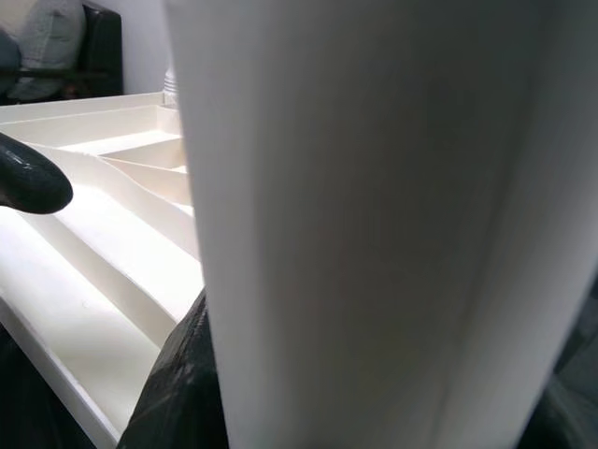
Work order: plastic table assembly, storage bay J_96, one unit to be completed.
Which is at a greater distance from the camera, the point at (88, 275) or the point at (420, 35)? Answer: point at (88, 275)
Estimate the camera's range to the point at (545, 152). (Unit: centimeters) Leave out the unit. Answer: 4.6
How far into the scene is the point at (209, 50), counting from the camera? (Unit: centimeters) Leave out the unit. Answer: 4.8
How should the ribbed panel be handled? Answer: Lift it by its outer rim with an even grip, and avoid pressing hard on the thin ribs.
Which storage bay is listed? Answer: The listed storage bay is J_96.
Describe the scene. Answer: A tall, pale, smooth object fills much of the view, close to the camera. Behind it is a white ribbed panel with a raised rim, and a rounded black tip pokes in from the left. Dark fabric is visible below, and a dark seat with grey cushions stands in the background.
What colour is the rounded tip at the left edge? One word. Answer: Black.
